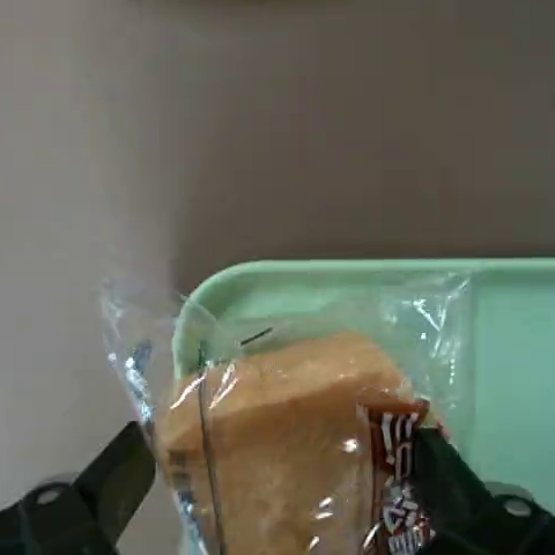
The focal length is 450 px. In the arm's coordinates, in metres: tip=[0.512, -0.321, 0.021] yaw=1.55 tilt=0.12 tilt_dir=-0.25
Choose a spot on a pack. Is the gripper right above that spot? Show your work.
Pack: at (287, 438)
Spot straight below the gripper: (288, 429)
Error right in the picture ≈ 0.003 m
Error up in the picture ≈ 0.012 m
Picture right, in the arm's axes = (cos(yaw), sin(yaw)) = (cos(1.55), sin(1.55)) = (0.021, 1.000)
Picture up, in the arm's axes = (-sin(yaw), cos(yaw)) = (-1.000, 0.021)
Move = error right × picture right + error up × picture up = 0.003 × (0.021, 1.000) + 0.012 × (-1.000, 0.021) = (-0.012, 0.003) m
New position = tip + move = (0.512, -0.321) + (-0.012, 0.003) = (0.500, -0.318) m
Length of the move = √((-0.012)² + 0.003²) = 0.012 m
Lined up (within 0.02 m)? 0.012 < 0.02, so yes
